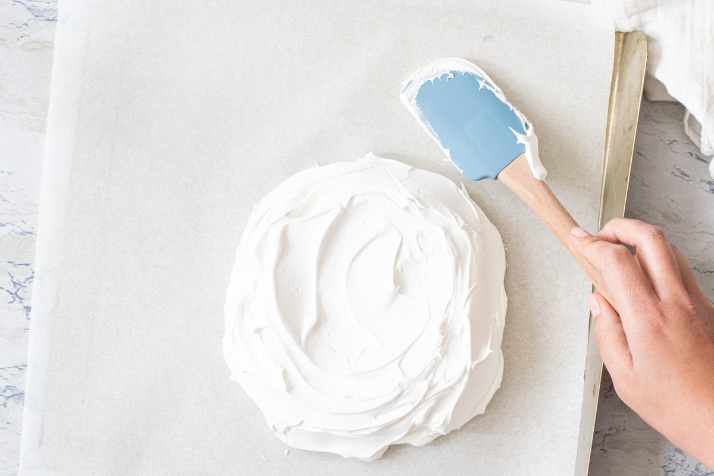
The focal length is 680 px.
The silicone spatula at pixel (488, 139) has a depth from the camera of 46 centimeters.
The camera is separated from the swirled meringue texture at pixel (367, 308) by 45 centimeters.
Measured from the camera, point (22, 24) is 50 centimeters away.
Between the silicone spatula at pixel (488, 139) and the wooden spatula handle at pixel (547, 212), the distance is 6 centimeters.
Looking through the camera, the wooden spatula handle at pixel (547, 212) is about 44 centimeters away.
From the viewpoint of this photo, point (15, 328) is 50 centimeters away.
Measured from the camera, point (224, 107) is 49 centimeters away.
